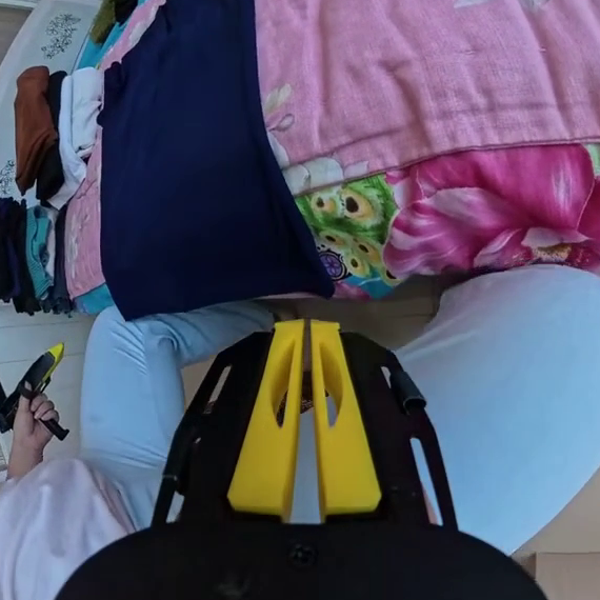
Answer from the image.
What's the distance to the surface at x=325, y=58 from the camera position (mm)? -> I'd say 179 mm.
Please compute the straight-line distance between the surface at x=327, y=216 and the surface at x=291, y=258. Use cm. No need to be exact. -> Around 5 cm, point to point.
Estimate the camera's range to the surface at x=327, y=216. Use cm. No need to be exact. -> Approximately 22 cm.
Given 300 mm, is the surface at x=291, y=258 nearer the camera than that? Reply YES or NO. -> YES
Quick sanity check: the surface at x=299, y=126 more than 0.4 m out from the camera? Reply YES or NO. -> NO
